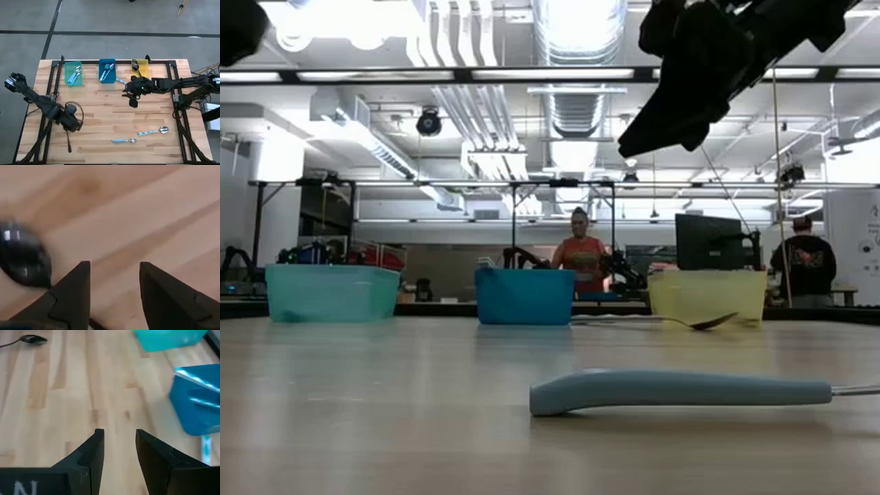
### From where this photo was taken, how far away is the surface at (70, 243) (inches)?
8.9 in

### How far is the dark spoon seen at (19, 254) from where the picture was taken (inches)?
8.2 in

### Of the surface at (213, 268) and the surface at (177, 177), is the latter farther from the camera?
no

